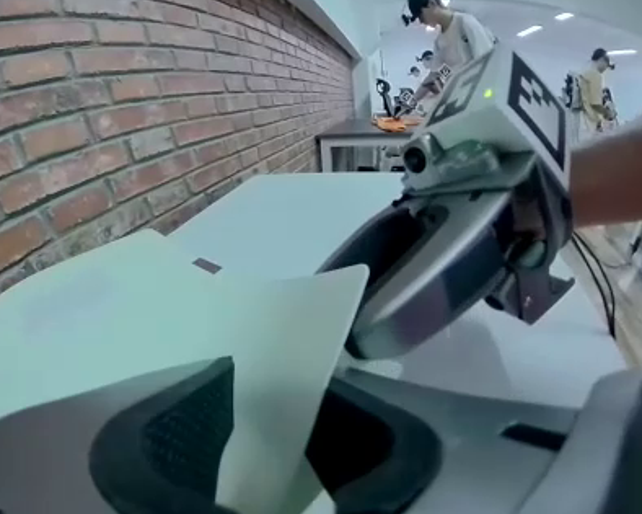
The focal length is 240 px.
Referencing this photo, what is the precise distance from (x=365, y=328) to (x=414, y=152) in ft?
0.404

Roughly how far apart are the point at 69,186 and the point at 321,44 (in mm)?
1831

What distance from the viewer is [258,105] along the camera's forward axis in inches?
29.72

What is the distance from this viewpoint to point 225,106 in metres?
0.591

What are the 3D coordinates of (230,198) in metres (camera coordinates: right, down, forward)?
(-0.210, -0.139, 0.540)

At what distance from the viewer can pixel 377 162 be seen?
312.7 cm

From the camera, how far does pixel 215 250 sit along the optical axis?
14.10 inches

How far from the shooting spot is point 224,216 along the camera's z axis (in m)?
0.457

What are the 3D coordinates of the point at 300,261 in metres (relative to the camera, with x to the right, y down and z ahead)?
(-0.028, 0.007, 0.340)

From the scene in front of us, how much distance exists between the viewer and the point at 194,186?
53.0 cm

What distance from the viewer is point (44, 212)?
0.702 feet

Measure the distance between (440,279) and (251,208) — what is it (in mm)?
450

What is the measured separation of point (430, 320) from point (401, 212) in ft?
0.298

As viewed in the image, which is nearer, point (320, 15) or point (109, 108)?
point (109, 108)

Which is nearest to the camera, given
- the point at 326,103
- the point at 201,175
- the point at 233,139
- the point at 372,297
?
the point at 372,297

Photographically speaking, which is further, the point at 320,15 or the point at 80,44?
the point at 320,15

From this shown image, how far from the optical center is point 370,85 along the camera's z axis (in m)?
2.626

